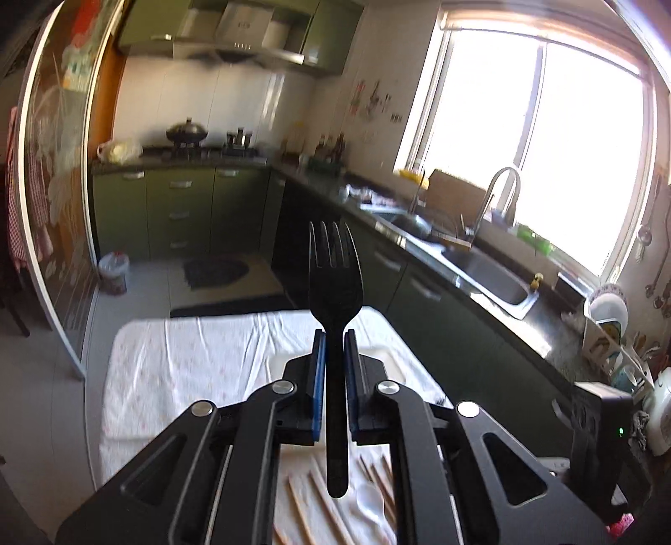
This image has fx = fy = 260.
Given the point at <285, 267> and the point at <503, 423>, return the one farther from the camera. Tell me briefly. I think the point at <285, 267>.
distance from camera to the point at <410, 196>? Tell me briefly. Maybe 1.47m.
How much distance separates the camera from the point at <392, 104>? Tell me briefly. I'd say 1.43m.
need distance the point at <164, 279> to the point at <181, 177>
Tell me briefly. Around 0.72m, point to point.
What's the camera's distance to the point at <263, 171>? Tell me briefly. Around 1.66m.
